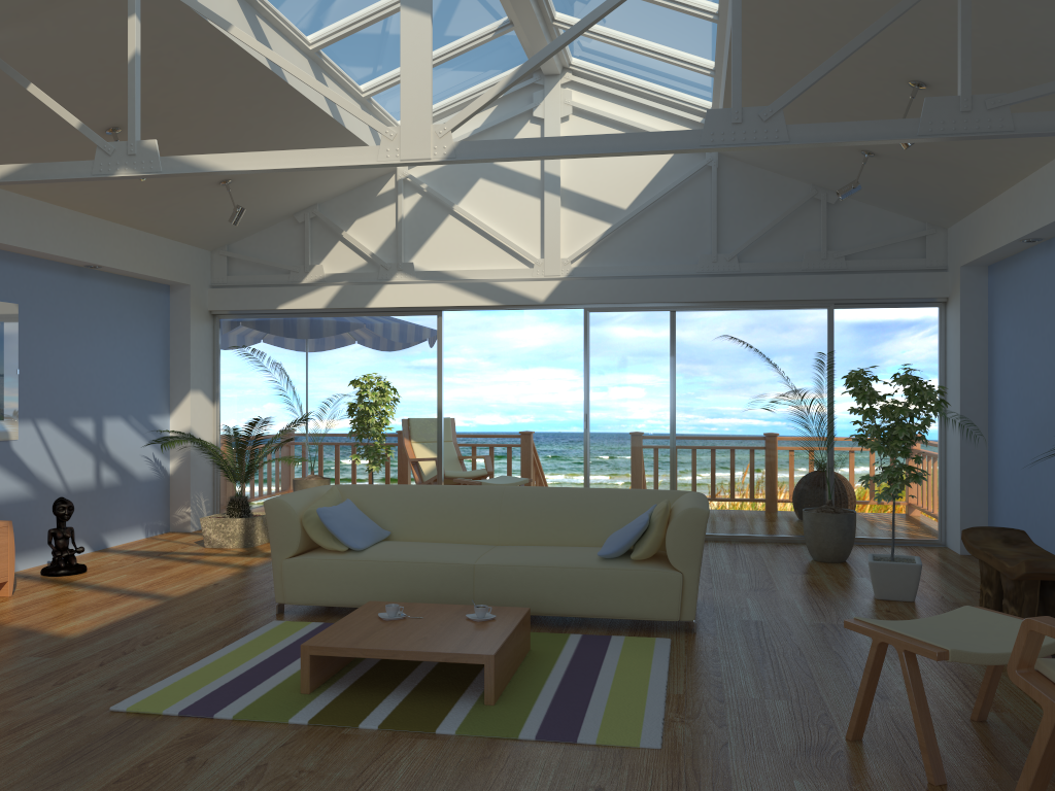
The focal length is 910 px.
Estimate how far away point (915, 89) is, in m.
4.839
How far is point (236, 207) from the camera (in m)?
7.045
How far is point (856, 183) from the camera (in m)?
6.231
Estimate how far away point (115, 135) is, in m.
5.670
